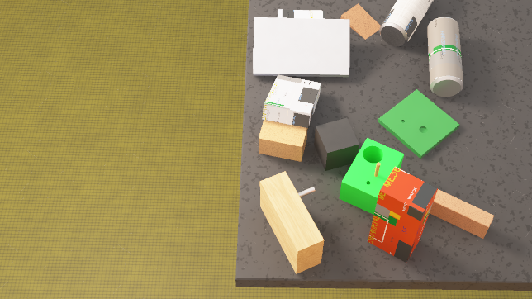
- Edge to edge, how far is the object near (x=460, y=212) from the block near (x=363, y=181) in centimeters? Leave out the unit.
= 5.1
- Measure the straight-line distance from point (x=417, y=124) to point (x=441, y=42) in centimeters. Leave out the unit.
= 14.8
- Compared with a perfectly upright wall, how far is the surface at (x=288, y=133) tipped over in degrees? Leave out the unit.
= 90
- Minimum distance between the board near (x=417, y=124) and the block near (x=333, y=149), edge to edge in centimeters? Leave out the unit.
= 6.2
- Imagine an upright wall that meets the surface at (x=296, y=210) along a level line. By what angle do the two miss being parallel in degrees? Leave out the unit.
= 90
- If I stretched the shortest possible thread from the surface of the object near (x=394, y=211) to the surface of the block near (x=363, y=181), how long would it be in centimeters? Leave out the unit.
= 1.0
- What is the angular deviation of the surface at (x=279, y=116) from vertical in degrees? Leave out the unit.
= 25
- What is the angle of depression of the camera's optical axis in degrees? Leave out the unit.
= 57
